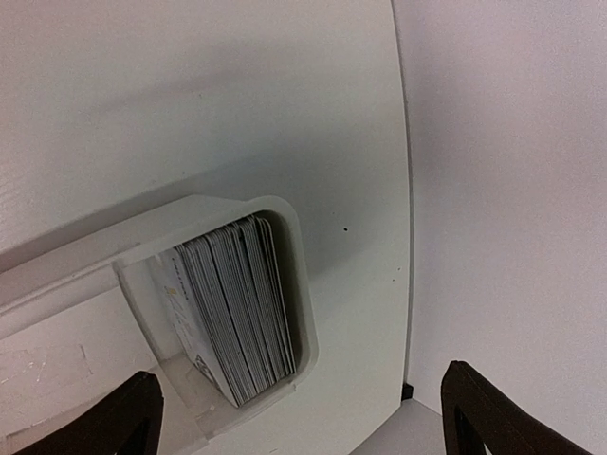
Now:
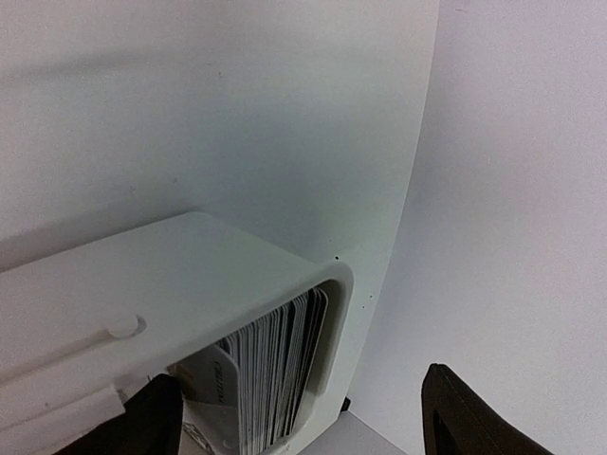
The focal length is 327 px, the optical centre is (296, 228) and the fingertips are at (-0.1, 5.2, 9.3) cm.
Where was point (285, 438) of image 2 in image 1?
[290, 377]
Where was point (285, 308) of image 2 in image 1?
[234, 232]
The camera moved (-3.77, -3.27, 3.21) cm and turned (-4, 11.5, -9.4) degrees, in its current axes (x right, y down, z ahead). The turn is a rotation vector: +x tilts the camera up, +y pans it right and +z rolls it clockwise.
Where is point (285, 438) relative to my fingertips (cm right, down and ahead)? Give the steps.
Match in image 1: (290, 377)
Lens distortion: too large to triangulate
Estimated depth ≈ 11.9 cm
Right of the camera ≈ -0.5 cm
Down from the camera ≈ 8.9 cm
Offset = (right, down, depth) − fingertips = (-0.5, 8.9, 11.9) − (-0.1, 5.2, 9.3) = (-0.4, 3.7, 2.6) cm
Between the fingers? no
